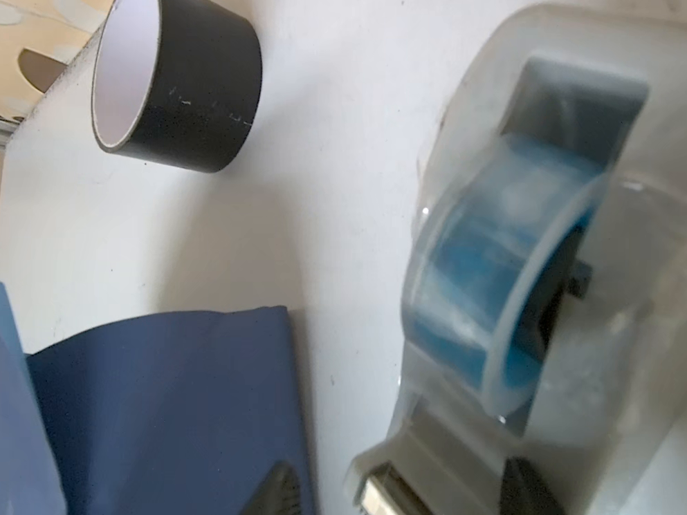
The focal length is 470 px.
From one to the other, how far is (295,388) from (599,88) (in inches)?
6.05

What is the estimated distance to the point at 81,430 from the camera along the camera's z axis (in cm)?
15.2

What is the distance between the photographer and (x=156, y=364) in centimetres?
16.0

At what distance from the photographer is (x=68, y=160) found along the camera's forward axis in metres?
0.47

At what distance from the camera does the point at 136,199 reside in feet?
1.11

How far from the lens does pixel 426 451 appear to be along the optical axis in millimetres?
113

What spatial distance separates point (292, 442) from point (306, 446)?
11mm

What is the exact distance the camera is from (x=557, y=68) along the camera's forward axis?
0.250 ft

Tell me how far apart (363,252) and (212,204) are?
0.391ft

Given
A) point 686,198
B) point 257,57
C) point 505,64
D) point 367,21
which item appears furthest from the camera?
point 257,57

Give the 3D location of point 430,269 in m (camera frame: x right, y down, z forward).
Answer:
(0.016, 0.002, 0.081)

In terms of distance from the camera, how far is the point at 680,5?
0.328ft

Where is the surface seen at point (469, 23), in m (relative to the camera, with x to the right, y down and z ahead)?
(0.042, -0.072, 0.144)

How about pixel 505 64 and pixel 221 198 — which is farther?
pixel 221 198

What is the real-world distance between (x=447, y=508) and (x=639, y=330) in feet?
0.19

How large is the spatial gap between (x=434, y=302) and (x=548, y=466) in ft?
0.13

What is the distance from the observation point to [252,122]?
0.24 meters

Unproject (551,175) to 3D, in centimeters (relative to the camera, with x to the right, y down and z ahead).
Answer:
(3.4, -1.3, 7.1)

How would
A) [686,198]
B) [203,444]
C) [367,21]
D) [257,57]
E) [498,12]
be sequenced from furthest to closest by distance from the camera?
[257,57]
[367,21]
[203,444]
[498,12]
[686,198]

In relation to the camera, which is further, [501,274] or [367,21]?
[367,21]

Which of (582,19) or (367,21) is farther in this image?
(367,21)

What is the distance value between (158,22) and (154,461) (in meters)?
0.16

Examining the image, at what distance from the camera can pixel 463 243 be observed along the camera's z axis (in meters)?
0.08
